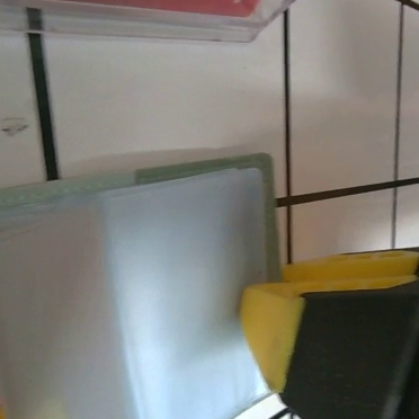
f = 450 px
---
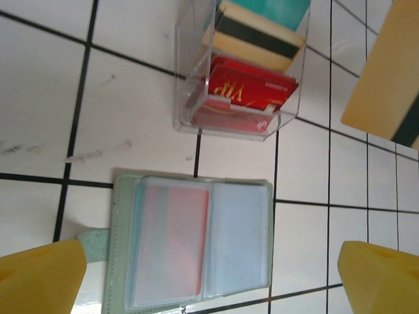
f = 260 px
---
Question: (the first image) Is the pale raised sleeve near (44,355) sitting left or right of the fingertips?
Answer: left

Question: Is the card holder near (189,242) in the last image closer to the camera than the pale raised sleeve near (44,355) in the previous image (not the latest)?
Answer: nope

